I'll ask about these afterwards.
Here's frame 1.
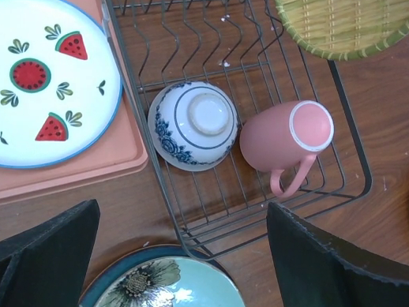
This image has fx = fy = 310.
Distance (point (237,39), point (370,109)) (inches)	10.8
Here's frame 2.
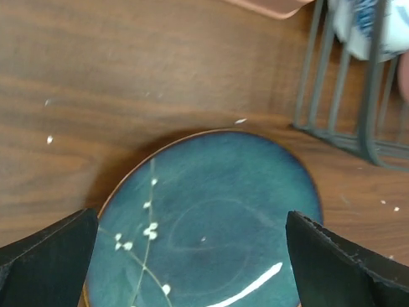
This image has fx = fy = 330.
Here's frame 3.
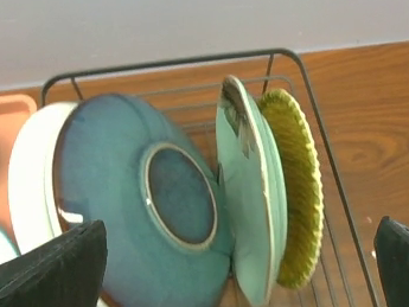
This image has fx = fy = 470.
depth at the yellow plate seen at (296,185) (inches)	14.0
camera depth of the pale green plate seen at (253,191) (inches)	14.1
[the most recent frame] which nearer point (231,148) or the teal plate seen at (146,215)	teal plate seen at (146,215)
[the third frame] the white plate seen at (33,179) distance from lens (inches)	12.6
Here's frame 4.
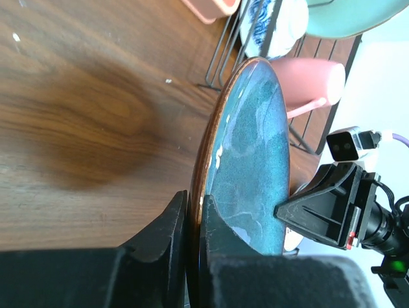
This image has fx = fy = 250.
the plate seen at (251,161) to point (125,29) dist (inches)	7.2
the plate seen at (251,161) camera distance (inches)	8.4
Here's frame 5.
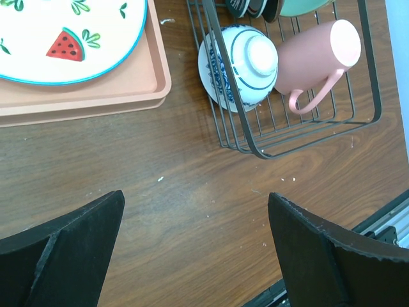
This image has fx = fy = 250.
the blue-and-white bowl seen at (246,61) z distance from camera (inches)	11.6
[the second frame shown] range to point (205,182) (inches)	10.4
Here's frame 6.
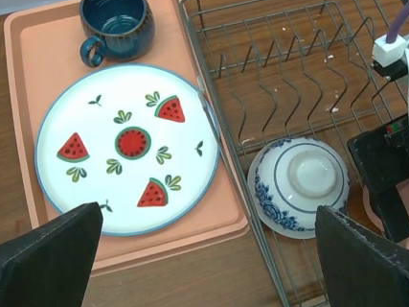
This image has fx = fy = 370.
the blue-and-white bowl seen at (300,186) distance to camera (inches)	14.6
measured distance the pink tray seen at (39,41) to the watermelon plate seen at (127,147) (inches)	7.6
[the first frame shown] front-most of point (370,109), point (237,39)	point (237,39)
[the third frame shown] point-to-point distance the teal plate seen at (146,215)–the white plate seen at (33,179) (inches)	3.2
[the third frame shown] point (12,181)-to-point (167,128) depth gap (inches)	4.2
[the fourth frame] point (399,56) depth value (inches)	30.5
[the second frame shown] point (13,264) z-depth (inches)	3.3
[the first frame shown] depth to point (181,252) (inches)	14.4
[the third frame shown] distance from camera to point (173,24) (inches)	20.5
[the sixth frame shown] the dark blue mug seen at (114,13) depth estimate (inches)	18.7
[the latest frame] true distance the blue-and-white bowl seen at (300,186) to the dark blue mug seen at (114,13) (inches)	12.4
